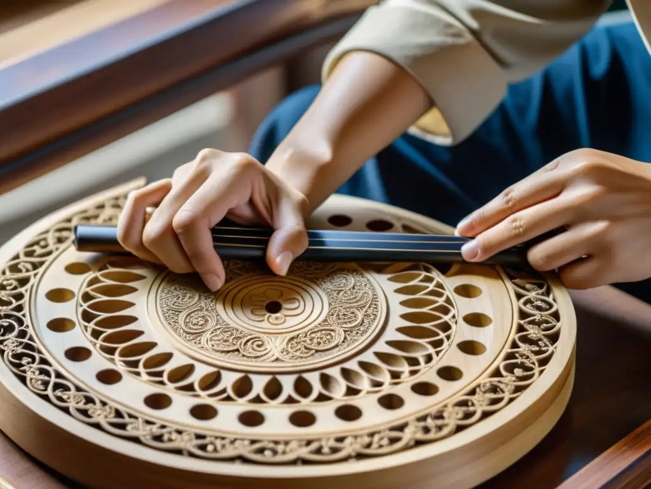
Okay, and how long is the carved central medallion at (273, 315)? 170 millimeters.
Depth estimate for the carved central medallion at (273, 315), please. 903 millimeters.
